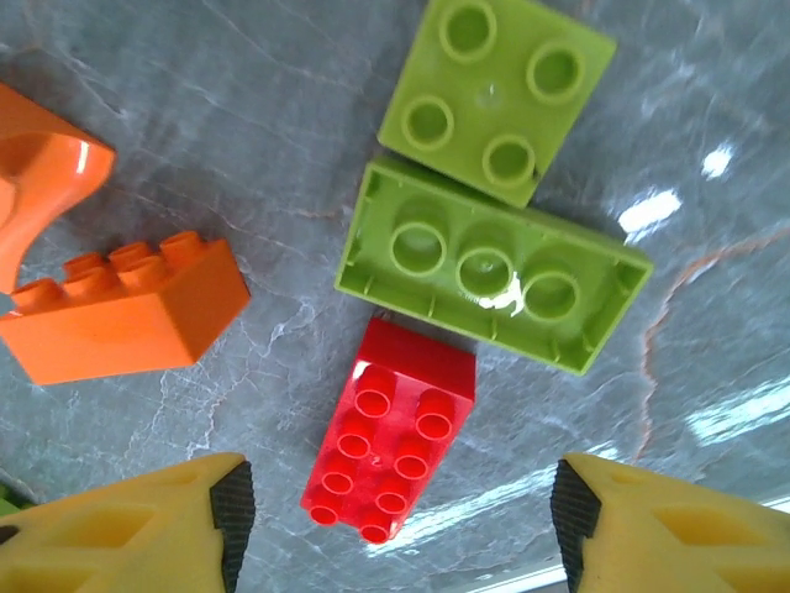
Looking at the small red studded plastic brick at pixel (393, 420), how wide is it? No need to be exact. 31 mm.
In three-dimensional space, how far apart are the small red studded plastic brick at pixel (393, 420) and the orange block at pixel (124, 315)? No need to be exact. 68 mm.
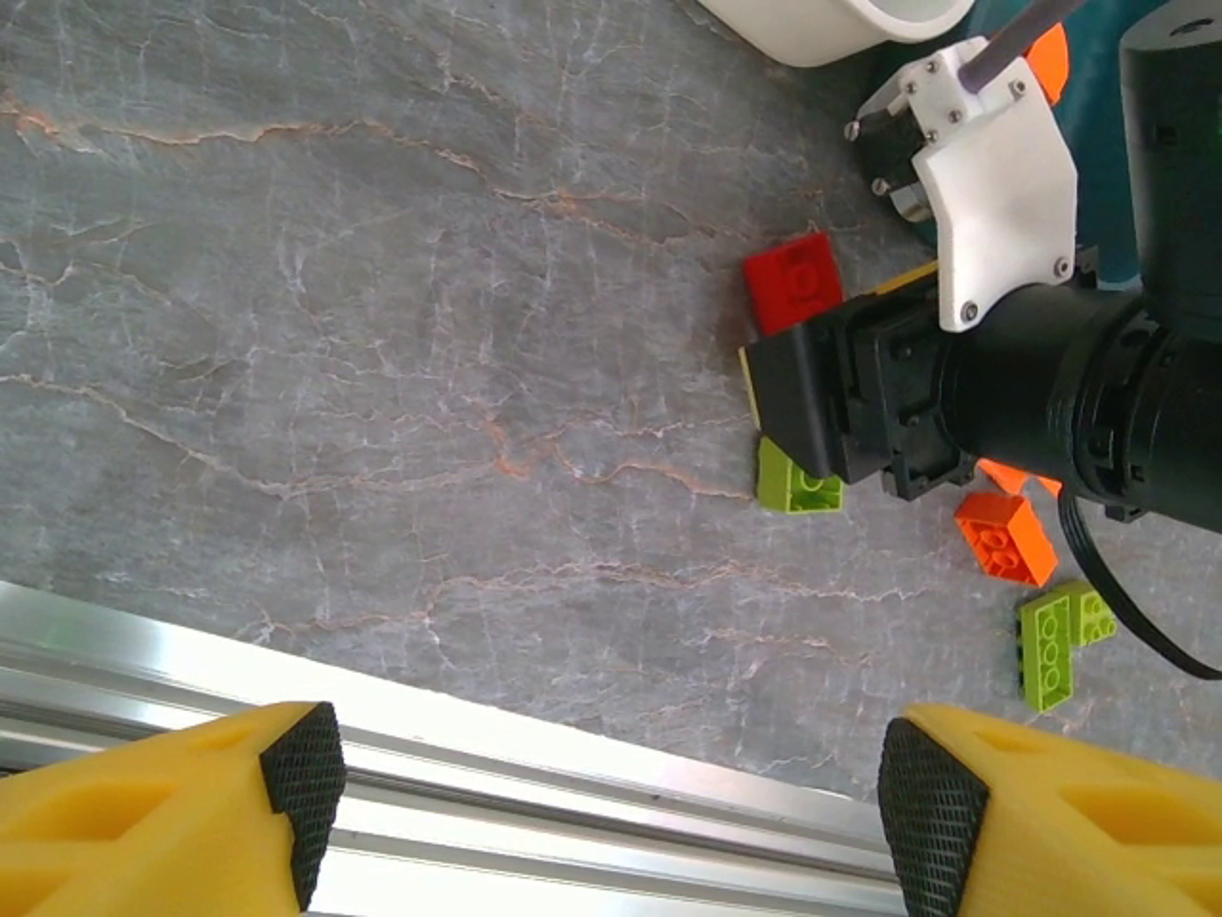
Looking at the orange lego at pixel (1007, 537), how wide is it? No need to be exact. 39 mm.
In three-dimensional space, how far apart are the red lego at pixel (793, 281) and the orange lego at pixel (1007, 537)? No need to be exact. 186 mm.
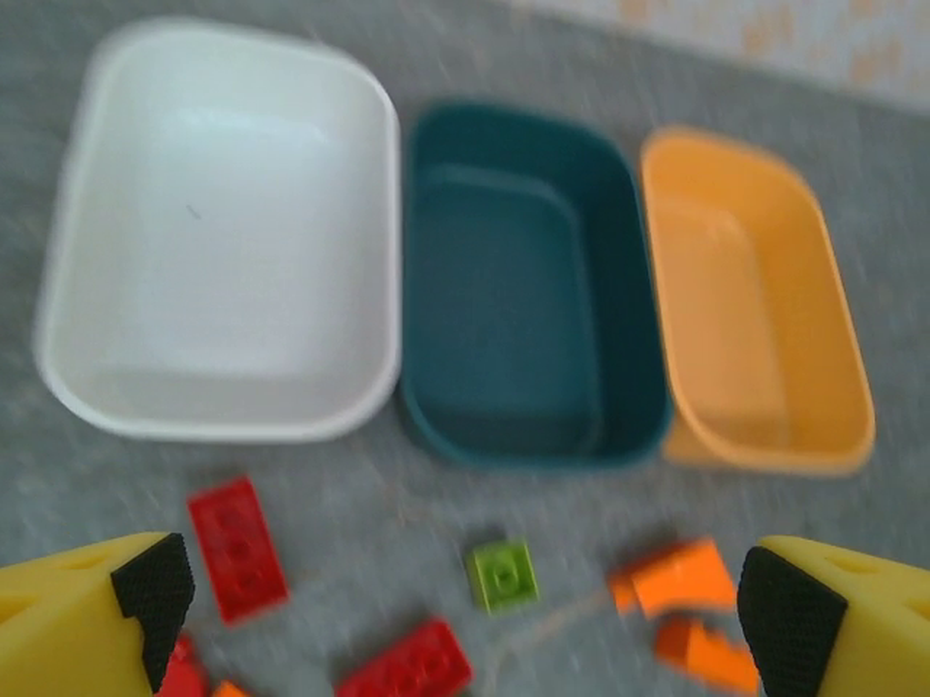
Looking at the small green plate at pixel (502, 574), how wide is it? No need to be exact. 36 mm.
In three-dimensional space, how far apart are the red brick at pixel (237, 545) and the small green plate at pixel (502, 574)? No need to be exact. 142 mm.
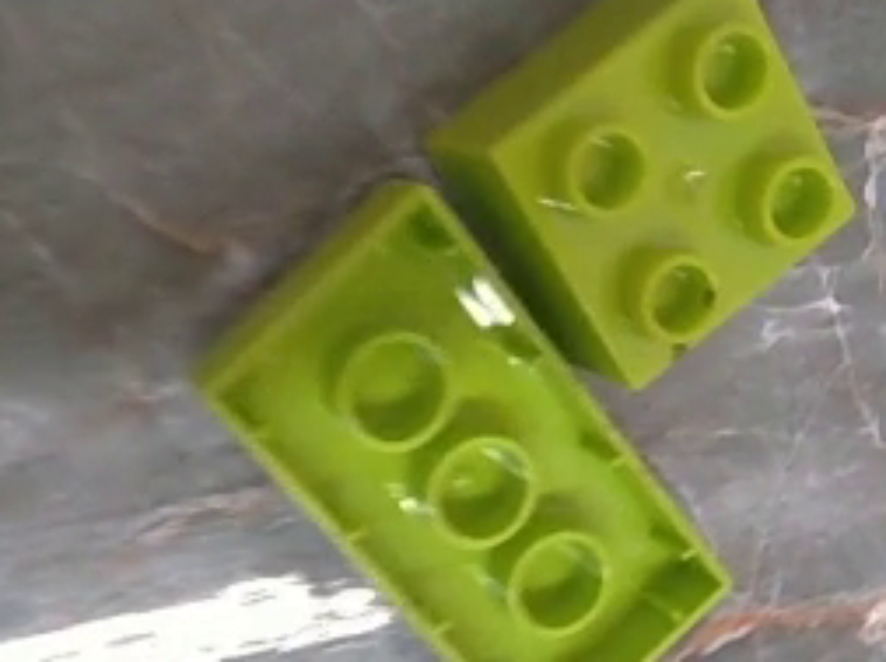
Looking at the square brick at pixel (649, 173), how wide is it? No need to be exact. 34 mm.
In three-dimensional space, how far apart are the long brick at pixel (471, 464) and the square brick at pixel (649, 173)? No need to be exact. 37 mm.
